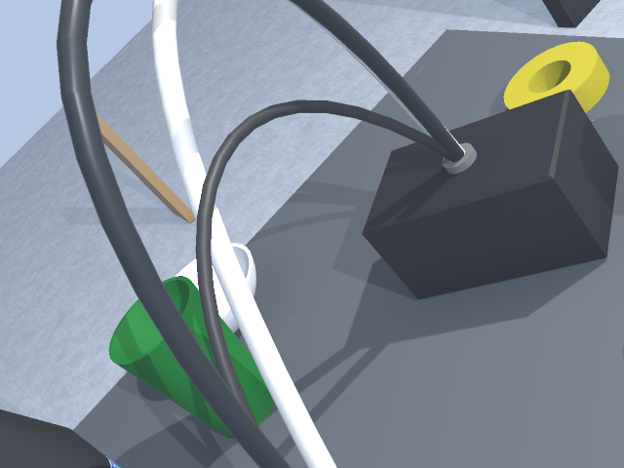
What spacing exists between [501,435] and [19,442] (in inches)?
9.14

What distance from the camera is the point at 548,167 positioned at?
48.5 cm

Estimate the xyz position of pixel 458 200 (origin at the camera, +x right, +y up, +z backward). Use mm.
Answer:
(80, 18, -514)

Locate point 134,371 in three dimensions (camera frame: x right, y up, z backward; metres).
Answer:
(-0.107, -0.083, -0.562)

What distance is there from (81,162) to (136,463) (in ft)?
1.38

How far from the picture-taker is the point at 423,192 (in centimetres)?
54.1

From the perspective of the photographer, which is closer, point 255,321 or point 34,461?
point 255,321

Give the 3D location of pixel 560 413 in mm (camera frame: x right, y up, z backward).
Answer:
(121, -88, -458)

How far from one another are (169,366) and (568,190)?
250 mm

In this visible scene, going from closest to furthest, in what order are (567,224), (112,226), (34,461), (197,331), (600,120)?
(112,226), (34,461), (567,224), (197,331), (600,120)

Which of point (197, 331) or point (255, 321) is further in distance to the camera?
point (197, 331)

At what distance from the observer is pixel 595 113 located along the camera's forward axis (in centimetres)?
60.8

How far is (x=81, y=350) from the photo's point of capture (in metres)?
2.76

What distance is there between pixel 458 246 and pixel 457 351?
60 millimetres

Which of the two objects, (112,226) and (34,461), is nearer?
(112,226)

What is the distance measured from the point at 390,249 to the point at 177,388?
0.15 meters

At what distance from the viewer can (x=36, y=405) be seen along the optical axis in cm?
269.5

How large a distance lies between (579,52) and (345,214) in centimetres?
20.6

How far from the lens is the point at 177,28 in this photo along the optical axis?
4555 millimetres

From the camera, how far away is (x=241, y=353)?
590mm

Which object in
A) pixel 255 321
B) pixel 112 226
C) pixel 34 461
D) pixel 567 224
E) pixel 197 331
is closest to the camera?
pixel 112 226

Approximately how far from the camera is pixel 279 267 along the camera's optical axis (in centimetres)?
72.2

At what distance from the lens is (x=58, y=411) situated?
2.58 metres
